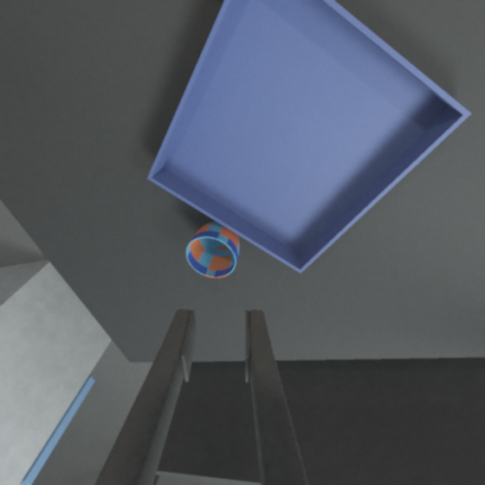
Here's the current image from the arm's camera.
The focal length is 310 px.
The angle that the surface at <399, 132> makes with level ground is 0 deg.
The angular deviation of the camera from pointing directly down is 37 deg.
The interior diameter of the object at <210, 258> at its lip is 2.1in.
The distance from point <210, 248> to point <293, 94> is 7.7in.
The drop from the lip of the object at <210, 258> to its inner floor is 1.7in.
